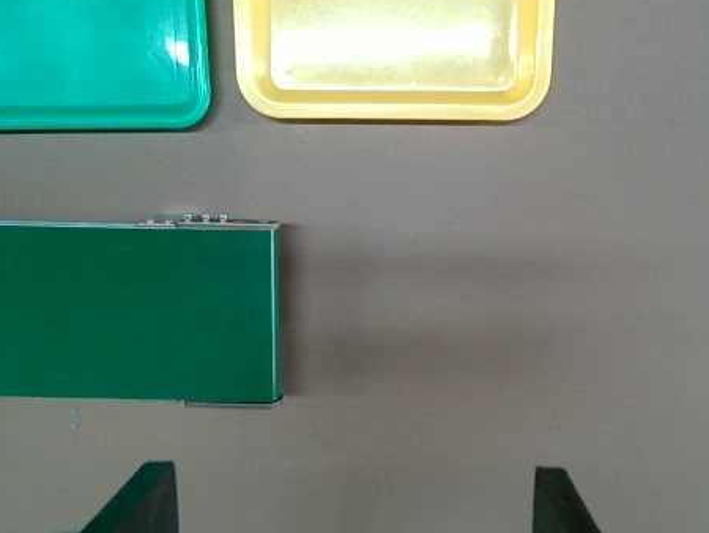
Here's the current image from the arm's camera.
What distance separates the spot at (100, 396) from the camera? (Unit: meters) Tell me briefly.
The spot at (100, 396) has a depth from the camera of 0.541 m.
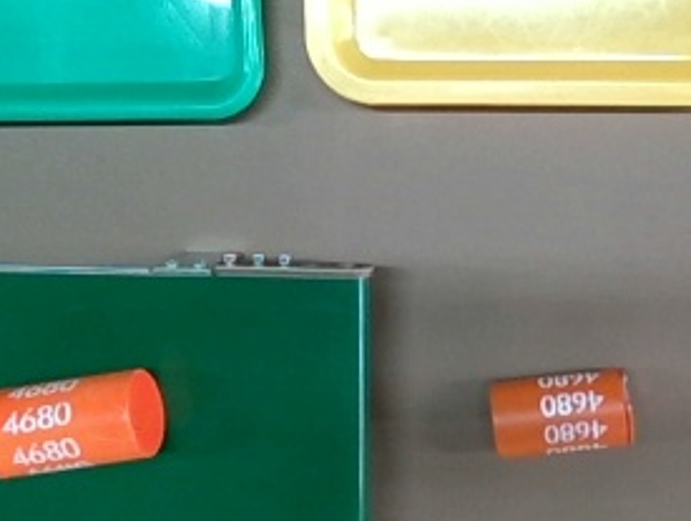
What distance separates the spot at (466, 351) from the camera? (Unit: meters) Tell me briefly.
The spot at (466, 351) has a depth from the camera of 0.577 m.
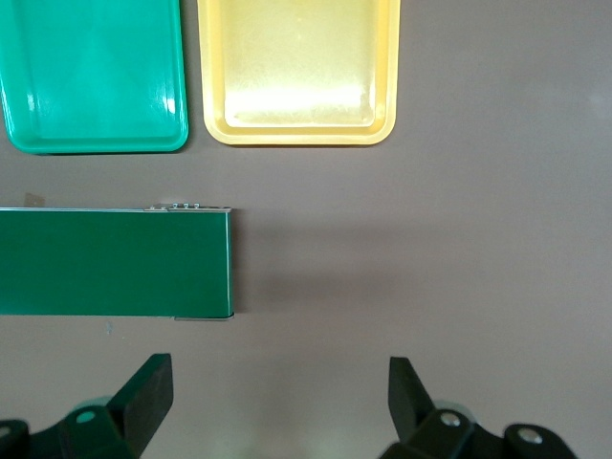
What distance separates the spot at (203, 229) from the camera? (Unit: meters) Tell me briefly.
The spot at (203, 229) has a depth from the camera of 0.498 m.
